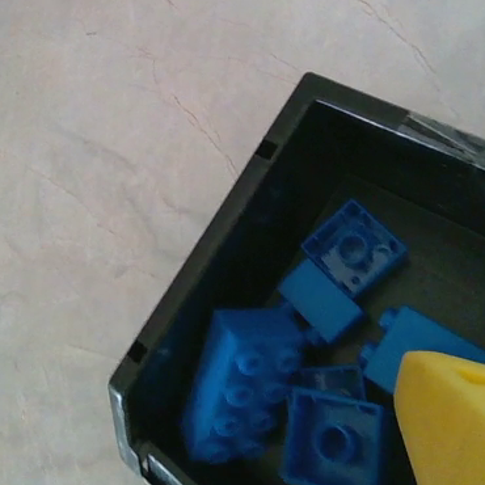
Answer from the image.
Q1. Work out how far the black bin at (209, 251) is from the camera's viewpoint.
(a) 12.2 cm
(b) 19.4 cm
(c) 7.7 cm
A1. b

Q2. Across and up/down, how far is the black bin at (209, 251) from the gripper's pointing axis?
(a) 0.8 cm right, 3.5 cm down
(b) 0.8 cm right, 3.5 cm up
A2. a

